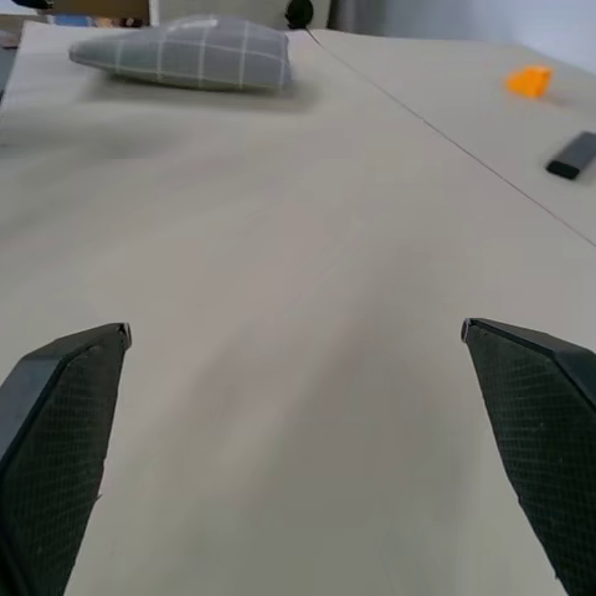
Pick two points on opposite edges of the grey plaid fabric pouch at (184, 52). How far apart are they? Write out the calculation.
True span ≈ 20.5 cm
Opposite edges: (70, 52), (287, 52)
Span in the image = 287 − 70 = 217 px
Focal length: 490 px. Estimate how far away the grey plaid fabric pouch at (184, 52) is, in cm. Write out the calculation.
Distance from the camera = focal length × true span ÷ span in the image = 490 × 20.5 ÷ 217 = 46.3 cm
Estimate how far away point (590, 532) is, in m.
0.065
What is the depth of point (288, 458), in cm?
17.3
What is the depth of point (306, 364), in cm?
21.0
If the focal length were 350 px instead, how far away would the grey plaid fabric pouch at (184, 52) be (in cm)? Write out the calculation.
Distance from the camera = focal length × true span ÷ span in the image = 350 × 20.5 ÷ 217 = 33.1 cm
